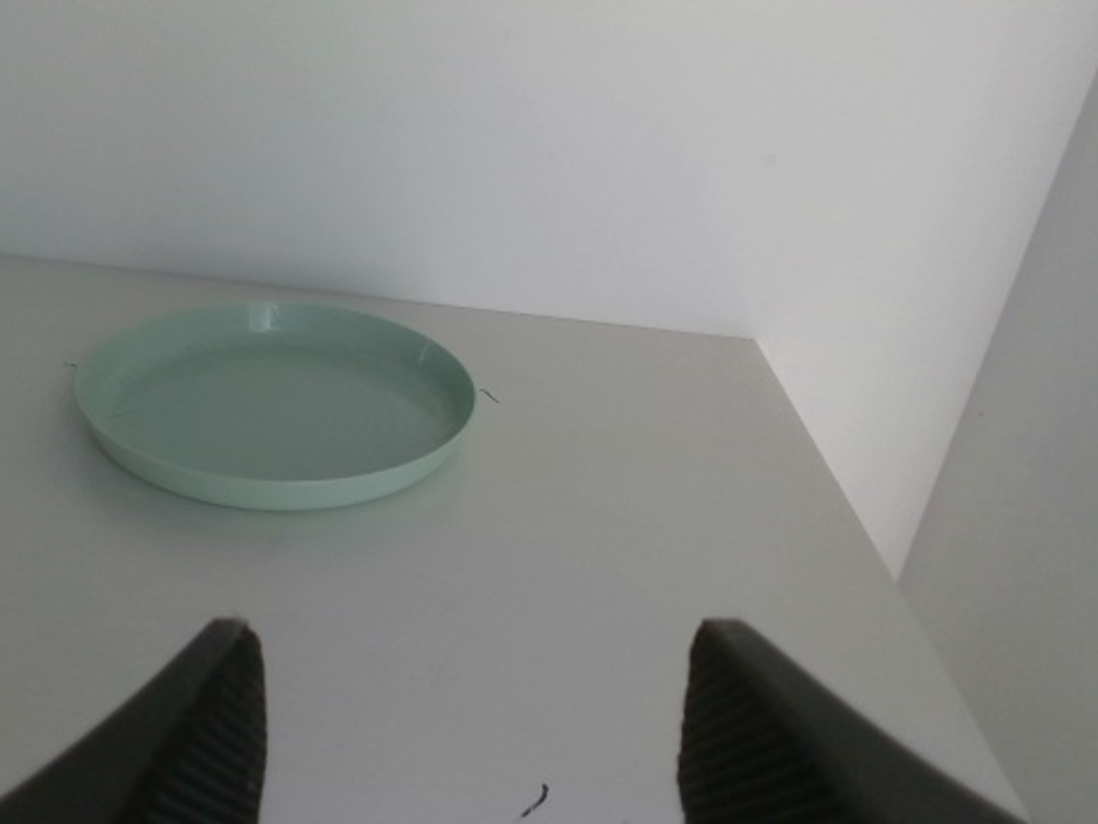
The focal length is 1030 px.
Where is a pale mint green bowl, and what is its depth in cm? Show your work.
Position in the image: (268, 403)
Edges: (81, 406), (472, 406)
Size in pixels = 472 - 81 = 391 px
Physical size ≈ 17.8 cm
Depth = focal length × physical size / size in pixels = 1030 × 17.8 / 391 = 46.9 cm
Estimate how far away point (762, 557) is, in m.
0.430
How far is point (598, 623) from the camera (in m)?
0.379
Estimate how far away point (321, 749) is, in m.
0.313
